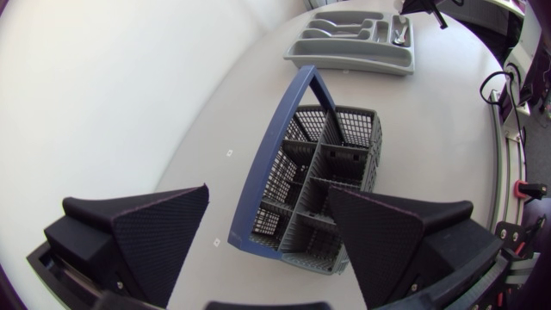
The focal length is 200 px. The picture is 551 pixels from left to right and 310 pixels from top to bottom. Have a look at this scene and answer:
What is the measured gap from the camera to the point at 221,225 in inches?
16.11

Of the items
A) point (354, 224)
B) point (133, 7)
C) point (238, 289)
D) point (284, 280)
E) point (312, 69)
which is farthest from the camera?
point (133, 7)

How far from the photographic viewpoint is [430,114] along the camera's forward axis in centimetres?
29.2

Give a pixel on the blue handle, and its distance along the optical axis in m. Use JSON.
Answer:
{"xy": [295, 101], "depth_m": 0.184}

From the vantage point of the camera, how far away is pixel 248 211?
0.15 metres

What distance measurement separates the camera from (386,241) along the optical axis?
0.05 m

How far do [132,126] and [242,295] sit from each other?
586 mm

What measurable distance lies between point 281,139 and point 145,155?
0.61m

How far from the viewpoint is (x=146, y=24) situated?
0.48m

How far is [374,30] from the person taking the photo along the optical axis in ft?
1.40

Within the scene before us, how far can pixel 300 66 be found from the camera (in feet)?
1.77

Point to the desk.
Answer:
(439, 121)

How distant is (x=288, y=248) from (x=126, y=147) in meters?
0.59

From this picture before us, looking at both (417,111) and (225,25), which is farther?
(225,25)

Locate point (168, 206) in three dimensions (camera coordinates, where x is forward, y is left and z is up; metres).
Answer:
(0.065, 0.038, -0.025)

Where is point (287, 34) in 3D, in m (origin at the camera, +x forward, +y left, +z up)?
(0.717, -0.081, 0.438)

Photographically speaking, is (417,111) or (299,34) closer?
(417,111)

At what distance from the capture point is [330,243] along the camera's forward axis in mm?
281

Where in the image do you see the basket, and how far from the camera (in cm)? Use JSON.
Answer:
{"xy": [331, 164], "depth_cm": 28.5}

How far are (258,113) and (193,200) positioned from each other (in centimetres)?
46.7
